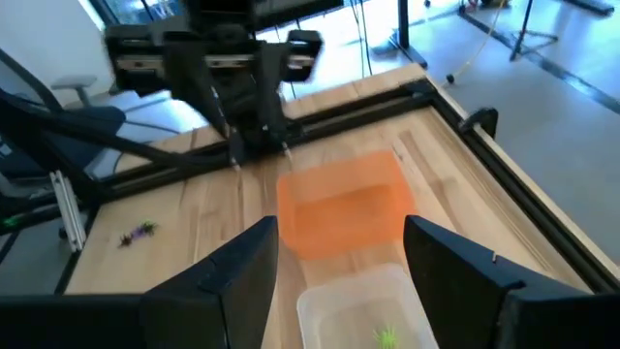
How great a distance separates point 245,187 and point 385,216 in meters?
0.27

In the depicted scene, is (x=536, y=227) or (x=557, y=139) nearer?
(x=536, y=227)

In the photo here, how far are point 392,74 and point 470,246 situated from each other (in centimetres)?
72.5

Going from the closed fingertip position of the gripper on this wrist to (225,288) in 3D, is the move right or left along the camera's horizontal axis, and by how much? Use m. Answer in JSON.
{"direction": "left", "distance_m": 0.028}

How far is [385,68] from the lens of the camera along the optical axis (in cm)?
244.8

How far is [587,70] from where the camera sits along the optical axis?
195.7 centimetres

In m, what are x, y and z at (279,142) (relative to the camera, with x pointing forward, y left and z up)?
(0.634, 0.073, 0.066)

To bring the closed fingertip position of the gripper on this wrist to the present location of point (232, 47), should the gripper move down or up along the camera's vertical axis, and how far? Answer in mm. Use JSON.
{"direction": "up", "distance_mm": 128}

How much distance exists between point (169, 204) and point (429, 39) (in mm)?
2682

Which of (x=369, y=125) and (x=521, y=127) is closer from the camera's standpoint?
(x=369, y=125)

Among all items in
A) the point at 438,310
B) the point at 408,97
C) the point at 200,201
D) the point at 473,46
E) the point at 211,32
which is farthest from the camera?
the point at 473,46

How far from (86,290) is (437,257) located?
0.62 metres

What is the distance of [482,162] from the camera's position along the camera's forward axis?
51.0cm

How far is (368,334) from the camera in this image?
1.220 ft

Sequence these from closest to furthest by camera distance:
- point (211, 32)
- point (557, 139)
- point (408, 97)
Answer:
point (211, 32)
point (408, 97)
point (557, 139)

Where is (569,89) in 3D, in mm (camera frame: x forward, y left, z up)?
(1873, -1524, 512)

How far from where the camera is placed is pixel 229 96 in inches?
21.49

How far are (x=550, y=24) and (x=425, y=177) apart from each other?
9.046 feet

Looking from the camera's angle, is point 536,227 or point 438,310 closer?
point 438,310

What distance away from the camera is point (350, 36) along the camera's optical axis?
292.7 cm

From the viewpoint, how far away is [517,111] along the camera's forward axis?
183.9cm

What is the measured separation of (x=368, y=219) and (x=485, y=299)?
0.43 meters

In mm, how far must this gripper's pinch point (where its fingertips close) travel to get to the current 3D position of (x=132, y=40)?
228

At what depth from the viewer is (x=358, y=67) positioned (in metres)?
2.53

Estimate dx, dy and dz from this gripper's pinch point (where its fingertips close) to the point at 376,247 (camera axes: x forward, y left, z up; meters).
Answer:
(0.340, -0.076, -0.086)

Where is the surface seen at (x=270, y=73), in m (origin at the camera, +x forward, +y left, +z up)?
(0.271, 0.039, 0.088)

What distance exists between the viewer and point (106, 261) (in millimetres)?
545
